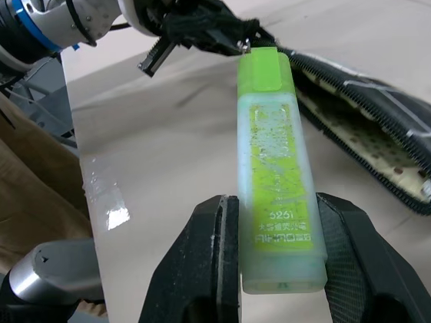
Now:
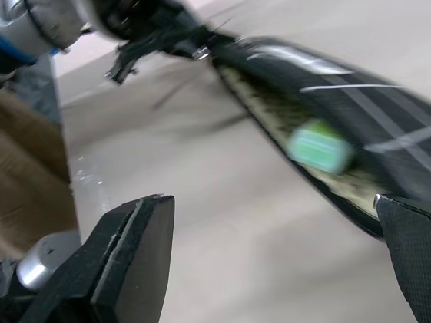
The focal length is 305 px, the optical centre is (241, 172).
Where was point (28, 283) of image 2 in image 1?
[20, 292]
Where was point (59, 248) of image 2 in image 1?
[55, 258]
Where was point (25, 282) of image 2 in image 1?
[17, 291]
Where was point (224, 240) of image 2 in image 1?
hidden
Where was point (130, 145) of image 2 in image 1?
[149, 147]
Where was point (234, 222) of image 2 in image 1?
hidden
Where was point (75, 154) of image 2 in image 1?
[88, 155]
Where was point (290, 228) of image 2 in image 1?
hidden
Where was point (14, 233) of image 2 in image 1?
[1, 244]
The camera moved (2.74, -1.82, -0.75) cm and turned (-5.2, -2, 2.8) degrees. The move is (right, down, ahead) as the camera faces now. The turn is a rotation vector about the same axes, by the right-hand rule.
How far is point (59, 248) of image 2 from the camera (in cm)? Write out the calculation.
Same point in image 1: (55, 258)
Lens distortion: small
With the camera's turn undone = (55, 258) rotated by (5.2, 2, -2.8) degrees = (77, 236)
Parallax in x = 77 - 59 = 18 px
Pixels from centre = 77 - 241 = -164 px
Depth = (focal length × move right - pixels from centre × move ahead) / parallax = (305 × 2.74 - (-164) × (-0.75)) / 18 = (835.7 - 123) / 18 = 712.7 / 18 = 39.6 cm
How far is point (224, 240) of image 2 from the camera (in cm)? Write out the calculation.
Same point in image 1: hidden, so can't triangulate
Estimated depth ≈ 19.5 cm
